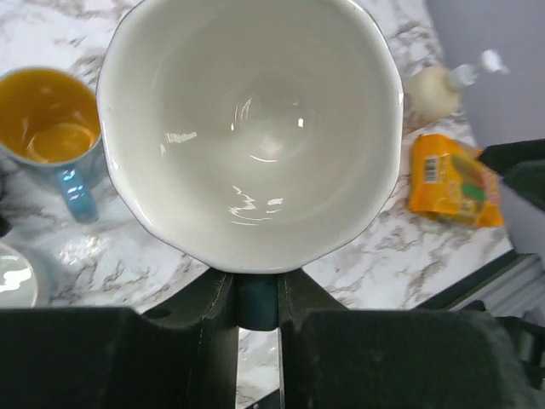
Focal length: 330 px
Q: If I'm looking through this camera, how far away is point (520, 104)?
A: Roughly 634mm.
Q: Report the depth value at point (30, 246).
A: About 344mm from the camera.
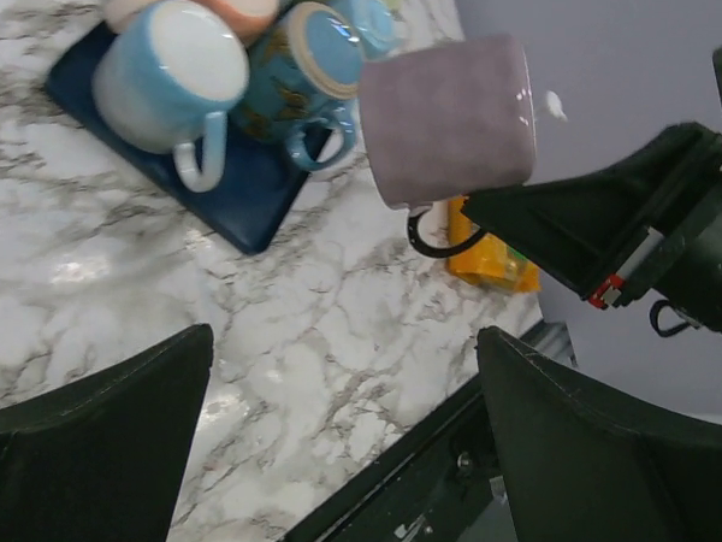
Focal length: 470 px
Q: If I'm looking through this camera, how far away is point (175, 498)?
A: Roughly 120mm.
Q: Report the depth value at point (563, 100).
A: About 771mm from the camera.
